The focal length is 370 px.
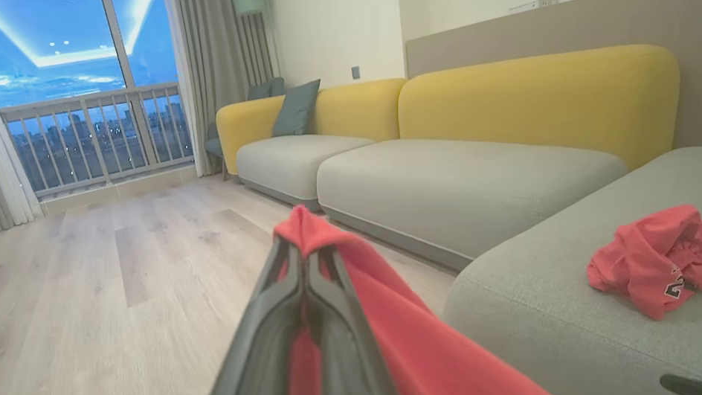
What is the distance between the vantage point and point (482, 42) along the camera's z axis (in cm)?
208.6

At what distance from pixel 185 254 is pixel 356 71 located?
197.9 cm

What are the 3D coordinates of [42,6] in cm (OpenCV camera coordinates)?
(-290.8, -181.1, 302.7)

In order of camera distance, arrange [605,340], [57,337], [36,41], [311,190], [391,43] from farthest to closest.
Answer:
[36,41] > [391,43] > [311,190] > [57,337] > [605,340]

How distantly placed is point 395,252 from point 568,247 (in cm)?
92.0

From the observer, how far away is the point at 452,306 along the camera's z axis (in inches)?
28.97

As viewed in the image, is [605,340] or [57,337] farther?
[57,337]

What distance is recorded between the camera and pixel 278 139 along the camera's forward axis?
2.746 metres

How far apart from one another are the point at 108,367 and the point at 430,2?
2.817m

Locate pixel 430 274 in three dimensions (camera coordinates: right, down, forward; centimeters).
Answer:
(28.7, 28.1, 136.9)

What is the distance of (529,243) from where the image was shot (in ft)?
2.356

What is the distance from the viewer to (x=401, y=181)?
1.439 metres

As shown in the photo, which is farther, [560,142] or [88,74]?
[88,74]

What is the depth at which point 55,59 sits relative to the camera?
3152 millimetres

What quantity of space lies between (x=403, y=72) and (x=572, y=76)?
4.285 ft

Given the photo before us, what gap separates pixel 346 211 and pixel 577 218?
3.692 ft

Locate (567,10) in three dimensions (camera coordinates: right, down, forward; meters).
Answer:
(0.989, -0.860, 1.716)

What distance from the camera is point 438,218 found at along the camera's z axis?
130.3 cm

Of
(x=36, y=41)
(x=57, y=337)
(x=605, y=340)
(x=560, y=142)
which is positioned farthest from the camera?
(x=36, y=41)

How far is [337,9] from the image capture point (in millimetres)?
2970

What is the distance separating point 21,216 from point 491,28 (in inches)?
151.72

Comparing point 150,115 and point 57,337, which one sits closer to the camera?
point 57,337

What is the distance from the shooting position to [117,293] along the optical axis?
150.1 cm
